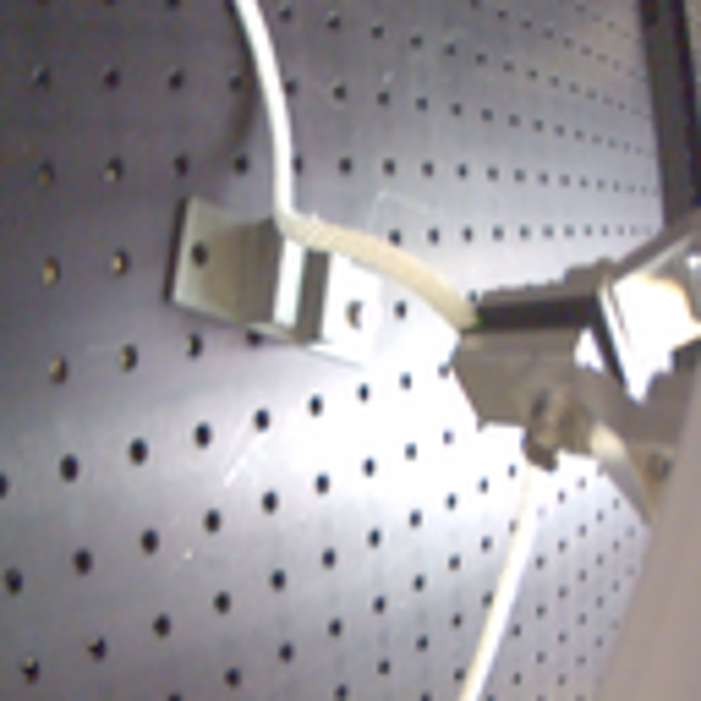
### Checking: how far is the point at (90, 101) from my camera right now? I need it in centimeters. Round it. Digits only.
17

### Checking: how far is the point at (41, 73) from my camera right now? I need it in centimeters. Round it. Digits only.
17

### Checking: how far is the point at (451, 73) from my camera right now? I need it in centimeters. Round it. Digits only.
28

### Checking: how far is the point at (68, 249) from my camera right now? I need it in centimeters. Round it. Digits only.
17

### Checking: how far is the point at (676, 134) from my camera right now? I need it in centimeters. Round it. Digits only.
50

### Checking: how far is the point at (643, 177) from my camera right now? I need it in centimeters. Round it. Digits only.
41

